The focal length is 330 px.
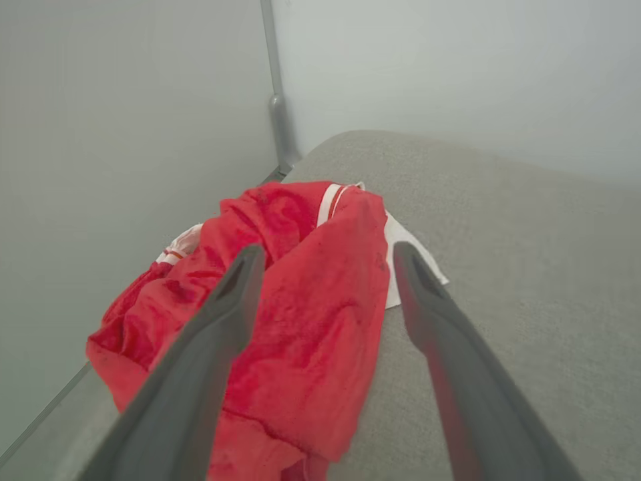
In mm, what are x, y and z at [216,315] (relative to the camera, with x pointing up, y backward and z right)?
(-18, -81, -25)

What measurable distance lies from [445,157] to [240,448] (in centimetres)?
36.1

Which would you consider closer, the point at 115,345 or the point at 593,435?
the point at 593,435

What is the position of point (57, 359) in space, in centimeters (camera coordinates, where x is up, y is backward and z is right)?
(-17.4, -49.2, -38.4)

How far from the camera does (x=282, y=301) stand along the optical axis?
20.4cm

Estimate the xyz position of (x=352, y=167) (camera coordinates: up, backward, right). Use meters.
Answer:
(0.089, -0.391, 0.039)

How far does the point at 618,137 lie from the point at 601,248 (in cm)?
29.8

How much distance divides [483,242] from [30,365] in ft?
1.95

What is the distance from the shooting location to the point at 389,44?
0.54 metres

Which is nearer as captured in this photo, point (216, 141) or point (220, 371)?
point (220, 371)

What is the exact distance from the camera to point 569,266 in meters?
0.27

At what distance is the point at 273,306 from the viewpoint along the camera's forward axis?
20.3 cm

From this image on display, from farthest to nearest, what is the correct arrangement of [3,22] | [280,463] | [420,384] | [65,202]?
[65,202], [3,22], [420,384], [280,463]

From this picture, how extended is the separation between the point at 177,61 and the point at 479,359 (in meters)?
0.59

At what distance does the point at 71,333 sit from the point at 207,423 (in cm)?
58.1

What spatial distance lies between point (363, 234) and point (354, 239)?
1.5cm

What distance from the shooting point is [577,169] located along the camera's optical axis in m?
0.51

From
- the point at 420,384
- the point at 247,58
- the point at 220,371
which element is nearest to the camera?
the point at 220,371

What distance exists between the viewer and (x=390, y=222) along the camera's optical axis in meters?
0.31

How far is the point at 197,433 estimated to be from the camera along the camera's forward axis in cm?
6.3

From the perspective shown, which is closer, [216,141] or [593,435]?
[593,435]

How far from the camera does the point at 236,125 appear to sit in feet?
2.14

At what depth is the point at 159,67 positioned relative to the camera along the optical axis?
48.5 cm
